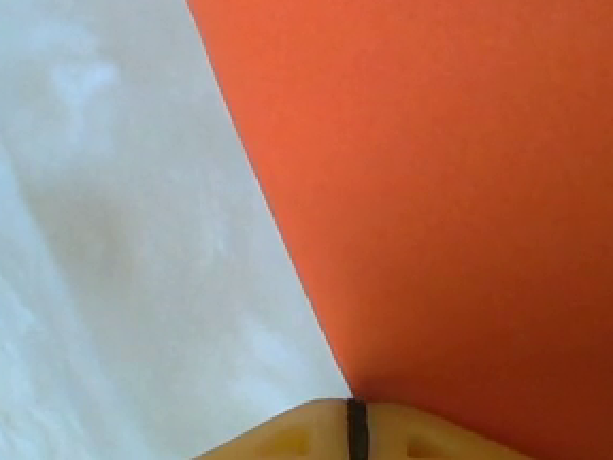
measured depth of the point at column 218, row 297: 10.9 centimetres
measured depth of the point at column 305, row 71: 8.6 centimetres
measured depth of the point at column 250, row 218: 10.1 centimetres
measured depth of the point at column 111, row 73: 11.1 centimetres
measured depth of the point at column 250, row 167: 9.8 centimetres
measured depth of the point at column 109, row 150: 11.6 centimetres
